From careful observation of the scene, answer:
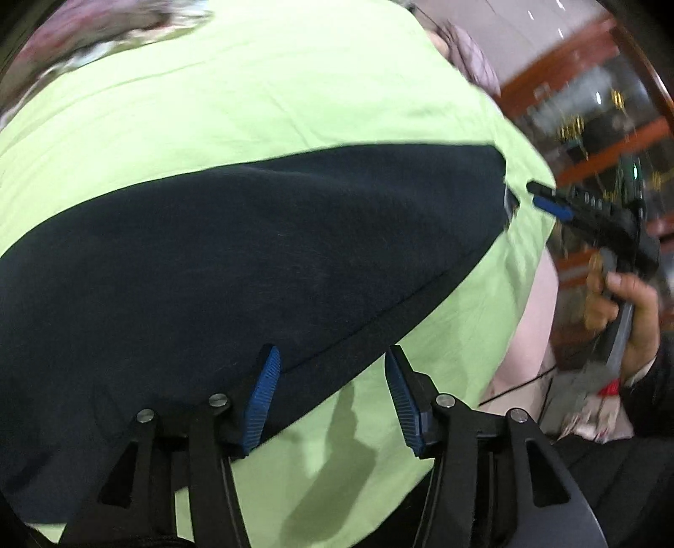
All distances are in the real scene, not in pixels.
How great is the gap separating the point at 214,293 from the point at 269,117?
6.44 inches

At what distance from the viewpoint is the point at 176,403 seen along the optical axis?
0.365 feet

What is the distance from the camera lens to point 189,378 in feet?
0.385

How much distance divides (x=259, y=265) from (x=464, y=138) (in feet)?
1.174

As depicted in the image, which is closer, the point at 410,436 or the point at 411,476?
the point at 410,436

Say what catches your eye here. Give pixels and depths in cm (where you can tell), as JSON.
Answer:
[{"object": "green sheet", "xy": [252, 92], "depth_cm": 19.0}, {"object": "wooden glass cabinet", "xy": [590, 105]}]

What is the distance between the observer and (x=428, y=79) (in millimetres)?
334

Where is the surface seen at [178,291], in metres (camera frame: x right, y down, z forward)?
(-0.082, 0.004, 0.123)

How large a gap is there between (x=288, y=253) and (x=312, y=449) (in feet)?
0.422

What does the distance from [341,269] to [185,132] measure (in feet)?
0.543

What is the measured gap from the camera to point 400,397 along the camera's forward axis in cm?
8.7

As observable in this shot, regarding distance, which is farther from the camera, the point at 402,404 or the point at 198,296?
the point at 198,296

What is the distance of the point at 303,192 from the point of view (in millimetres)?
161

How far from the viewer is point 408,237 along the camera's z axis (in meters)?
0.192

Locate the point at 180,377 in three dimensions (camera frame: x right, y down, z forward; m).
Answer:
(-0.081, 0.050, 0.115)

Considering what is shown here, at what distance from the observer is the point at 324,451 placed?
15.1cm

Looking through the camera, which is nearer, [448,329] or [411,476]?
[411,476]

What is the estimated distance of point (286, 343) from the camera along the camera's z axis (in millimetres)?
144
